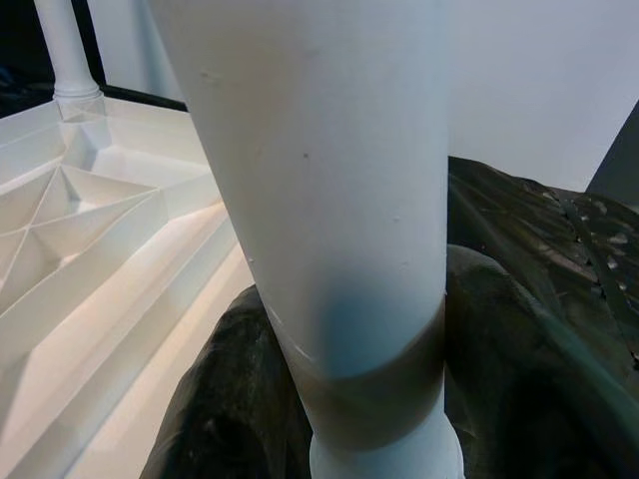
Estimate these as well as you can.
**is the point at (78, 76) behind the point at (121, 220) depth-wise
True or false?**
true

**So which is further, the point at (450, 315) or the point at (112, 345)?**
The point at (112, 345) is further.

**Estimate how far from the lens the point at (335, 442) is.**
Around 8.2 centimeters.

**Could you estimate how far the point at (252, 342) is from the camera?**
I'd say 6.5 centimeters.

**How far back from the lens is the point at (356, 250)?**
I'd say 5.7 centimeters.

